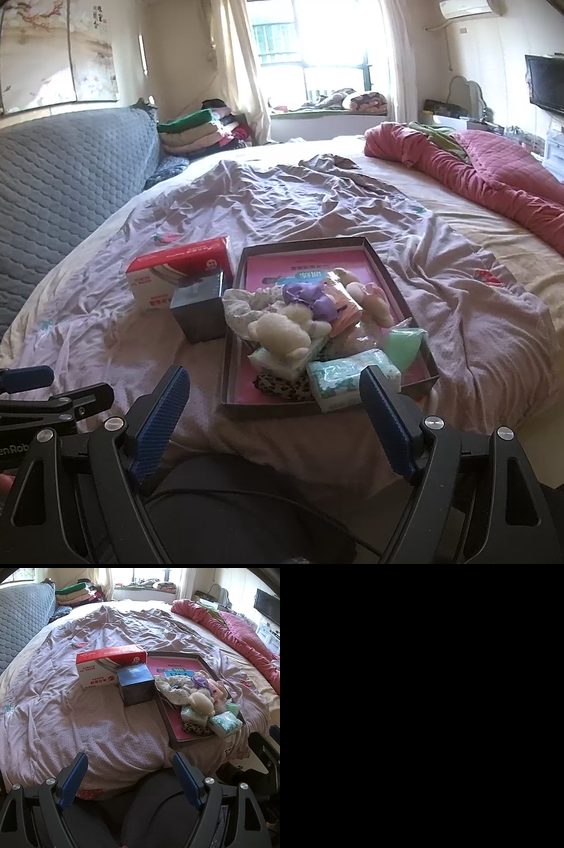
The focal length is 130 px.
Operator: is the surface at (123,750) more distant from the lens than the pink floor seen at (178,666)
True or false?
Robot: False.
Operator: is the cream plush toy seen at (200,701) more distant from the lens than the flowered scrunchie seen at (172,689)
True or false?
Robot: False.
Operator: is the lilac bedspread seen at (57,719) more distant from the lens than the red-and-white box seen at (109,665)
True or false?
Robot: False.
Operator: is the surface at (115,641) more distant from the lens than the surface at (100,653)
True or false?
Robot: True.
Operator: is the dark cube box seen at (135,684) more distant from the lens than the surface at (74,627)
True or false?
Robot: False.
